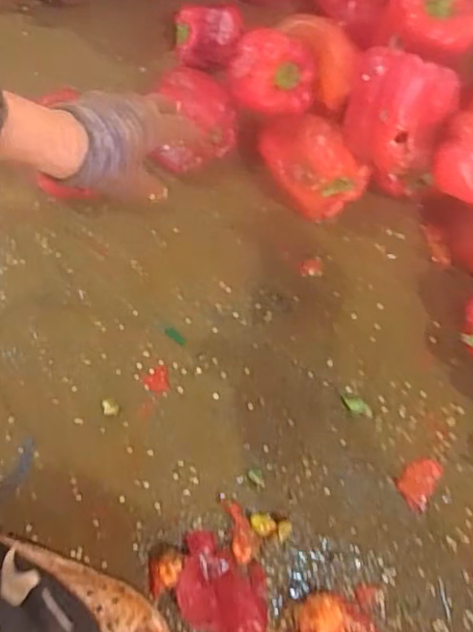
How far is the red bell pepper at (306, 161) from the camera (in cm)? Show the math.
Edges: (272, 118), (342, 211)
Actual span: about 12.2 cm
Span in pixels = sqrt((342 - 272)^2 + (211 - 118)^2) = 116 px
Focal length: about 630 px
Distance from the camera = focal length * actual span / span in pixels = 630 * 12.2 / 116 = 66.3 cm
